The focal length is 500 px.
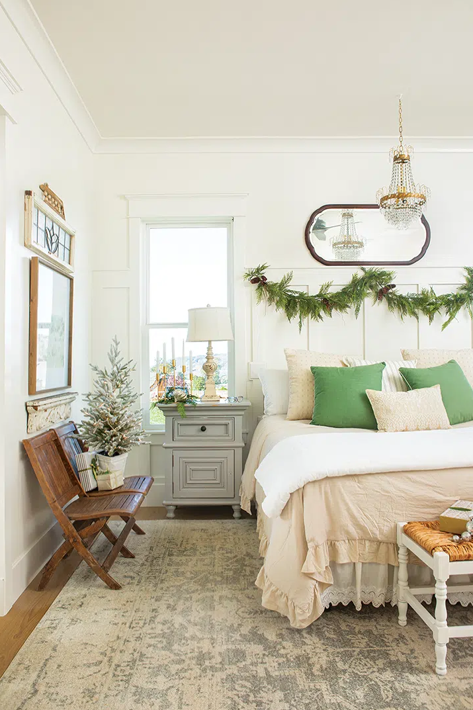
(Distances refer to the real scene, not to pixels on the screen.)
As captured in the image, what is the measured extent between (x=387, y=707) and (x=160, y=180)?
150 inches

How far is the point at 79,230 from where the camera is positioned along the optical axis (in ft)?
12.2

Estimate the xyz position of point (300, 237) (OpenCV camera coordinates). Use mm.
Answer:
(535, -976, 4214)

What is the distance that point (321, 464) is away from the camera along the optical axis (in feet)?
7.15

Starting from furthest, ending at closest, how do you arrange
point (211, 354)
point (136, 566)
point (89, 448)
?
point (211, 354) → point (89, 448) → point (136, 566)

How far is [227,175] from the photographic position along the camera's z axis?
13.8 feet

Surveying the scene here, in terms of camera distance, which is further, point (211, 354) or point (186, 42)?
point (211, 354)

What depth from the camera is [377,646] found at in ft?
6.56

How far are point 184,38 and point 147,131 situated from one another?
3.96 ft

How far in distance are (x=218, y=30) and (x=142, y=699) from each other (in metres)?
3.13

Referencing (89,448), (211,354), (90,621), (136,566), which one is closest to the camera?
(90,621)

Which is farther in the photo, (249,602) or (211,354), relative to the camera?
(211,354)

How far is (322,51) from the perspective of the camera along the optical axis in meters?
2.97

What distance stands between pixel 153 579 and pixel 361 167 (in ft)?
11.5

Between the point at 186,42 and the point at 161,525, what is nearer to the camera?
the point at 186,42

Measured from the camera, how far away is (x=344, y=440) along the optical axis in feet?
8.03

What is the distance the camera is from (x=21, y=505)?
2533mm

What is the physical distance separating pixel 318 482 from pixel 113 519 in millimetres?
2081

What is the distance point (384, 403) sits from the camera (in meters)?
3.01

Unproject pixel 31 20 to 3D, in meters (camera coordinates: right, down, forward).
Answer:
(-1.06, -1.73, 2.62)

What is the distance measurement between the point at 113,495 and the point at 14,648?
961 mm

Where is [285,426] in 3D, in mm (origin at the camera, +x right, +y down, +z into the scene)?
(310, 453, 3180)

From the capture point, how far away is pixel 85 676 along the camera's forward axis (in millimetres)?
1814
